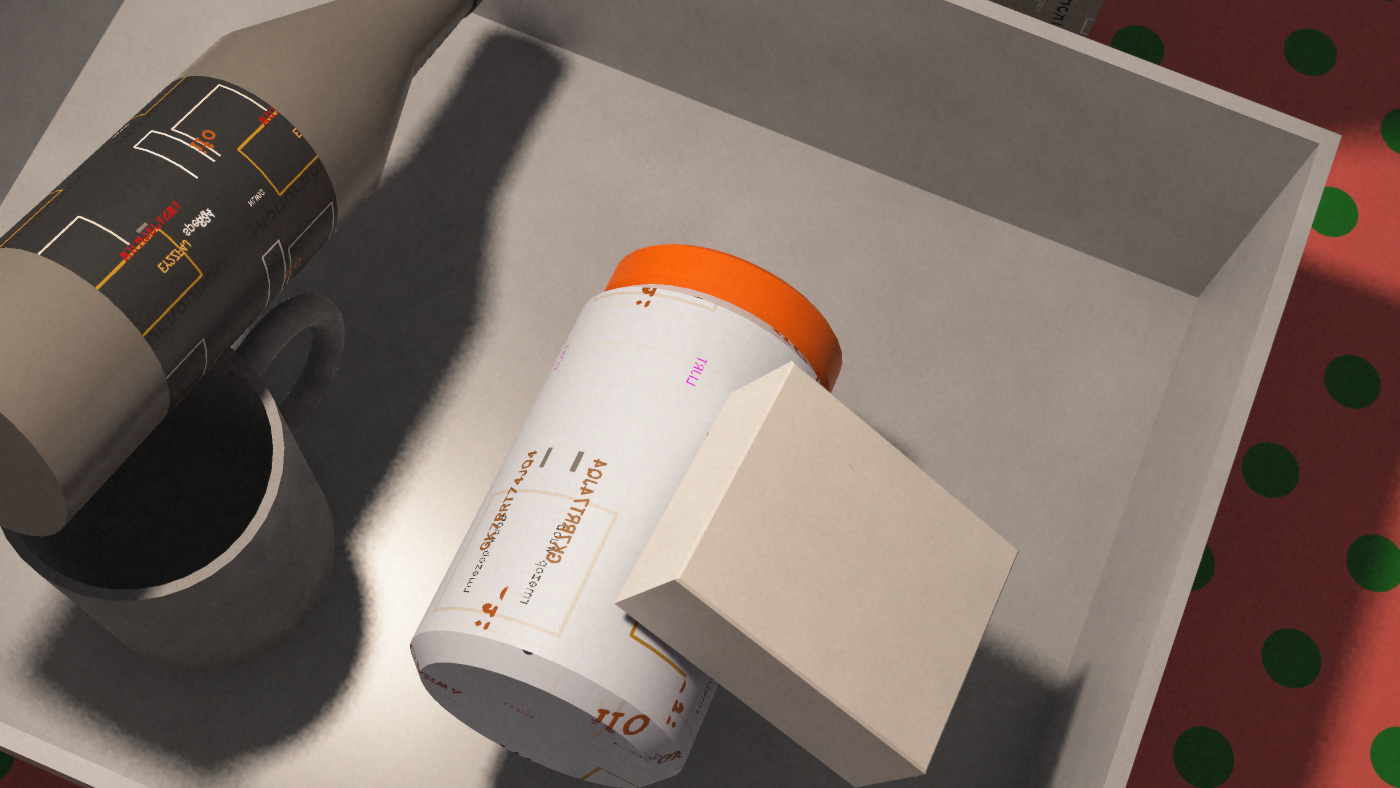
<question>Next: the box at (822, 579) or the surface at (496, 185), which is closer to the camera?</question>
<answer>box at (822, 579)</answer>
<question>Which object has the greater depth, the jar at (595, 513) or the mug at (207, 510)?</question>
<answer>mug</answer>
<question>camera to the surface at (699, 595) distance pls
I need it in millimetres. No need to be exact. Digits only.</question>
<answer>445</answer>
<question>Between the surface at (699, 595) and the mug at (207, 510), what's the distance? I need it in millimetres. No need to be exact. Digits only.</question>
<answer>220</answer>
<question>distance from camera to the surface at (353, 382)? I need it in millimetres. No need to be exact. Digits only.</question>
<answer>619</answer>
